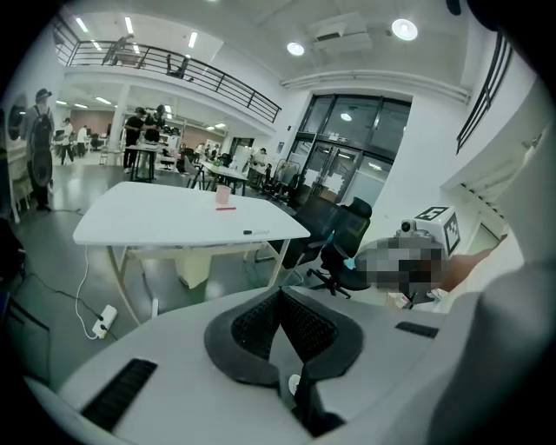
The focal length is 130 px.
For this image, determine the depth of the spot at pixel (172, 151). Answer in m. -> Roughly 3.4 meters
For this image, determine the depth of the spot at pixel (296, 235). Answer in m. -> Roughly 0.8 meters
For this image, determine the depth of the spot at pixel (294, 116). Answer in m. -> Roughly 4.2 meters
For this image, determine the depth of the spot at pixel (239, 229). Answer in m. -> Roughly 0.6 meters
